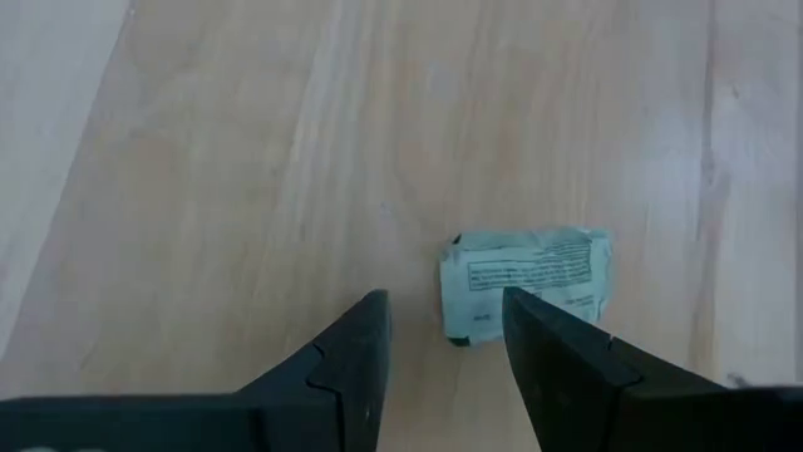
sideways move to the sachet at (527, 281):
right: 24mm
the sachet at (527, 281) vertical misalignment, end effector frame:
up: 4mm
